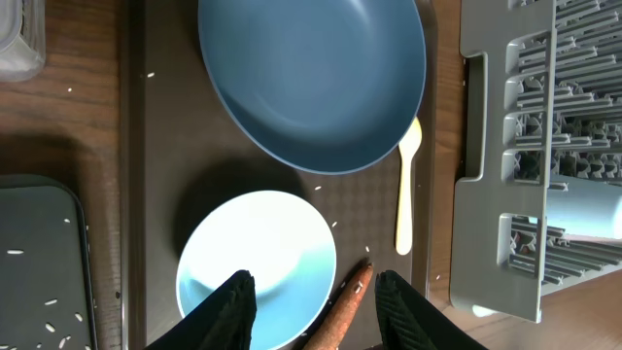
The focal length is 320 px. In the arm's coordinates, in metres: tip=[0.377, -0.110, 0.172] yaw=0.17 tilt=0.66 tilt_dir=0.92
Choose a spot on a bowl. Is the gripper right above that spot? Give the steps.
Bowl: at (264, 234)
Going straight down, the gripper lands at: (210, 220)
Gap right in the picture ≈ 0.053 m
Gap up in the picture ≈ -0.021 m
Picture right, in the arm's axes = (cos(yaw), sin(yaw)) = (cos(0.17), sin(0.17)) = (0.986, 0.169)
Picture up, in the arm's axes = (-sin(yaw), cos(yaw)) = (-0.169, 0.986)
Move = gap right × picture right + gap up × picture up = 0.053 × (0.986, 0.169) + (-0.021) × (-0.169, 0.986) = (0.056, -0.012) m
Target = tip + move = (0.377, -0.110) + (0.056, -0.012) = (0.433, -0.122) m
Length of the move = √(0.056² + (-0.012)²) = 0.057 m
Lined up (within 0.02 m)? 0.057 ≥ 0.02, so no
